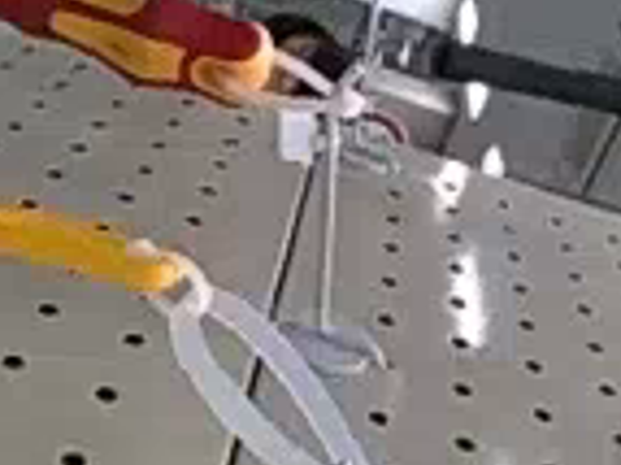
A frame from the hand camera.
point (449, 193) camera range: 491 millimetres
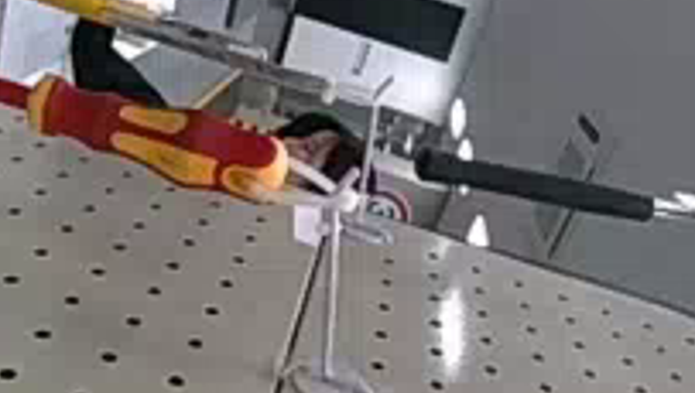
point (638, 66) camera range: 3422 millimetres
